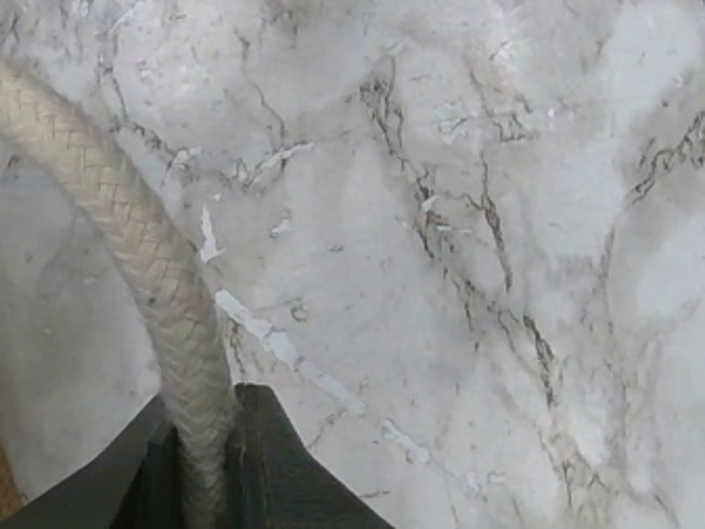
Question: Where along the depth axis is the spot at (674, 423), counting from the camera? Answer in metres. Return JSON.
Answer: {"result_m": 0.280}

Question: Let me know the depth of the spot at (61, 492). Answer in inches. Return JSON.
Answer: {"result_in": 3.5}

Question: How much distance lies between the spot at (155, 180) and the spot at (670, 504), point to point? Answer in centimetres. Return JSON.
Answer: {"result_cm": 20.4}

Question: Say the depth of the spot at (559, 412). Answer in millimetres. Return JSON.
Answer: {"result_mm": 280}

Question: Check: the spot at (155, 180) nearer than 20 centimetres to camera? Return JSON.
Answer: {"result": false}

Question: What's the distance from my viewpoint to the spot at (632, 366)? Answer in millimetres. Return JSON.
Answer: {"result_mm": 282}

